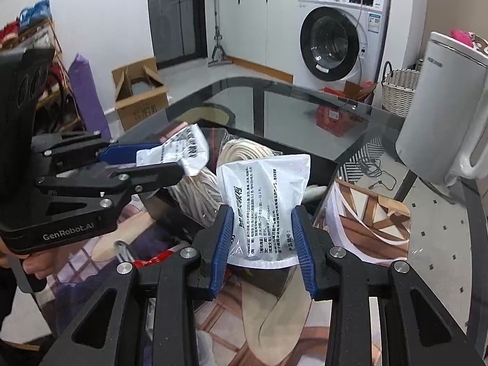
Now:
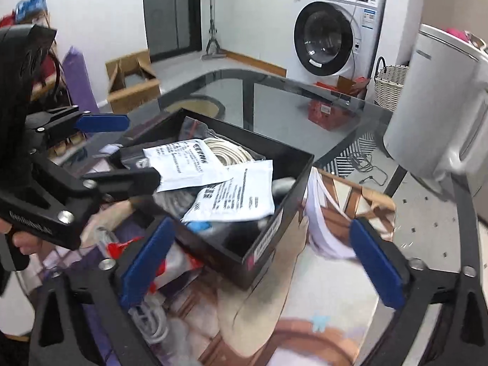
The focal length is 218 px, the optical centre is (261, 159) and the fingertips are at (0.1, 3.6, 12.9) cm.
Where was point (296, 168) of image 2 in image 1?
[321, 176]
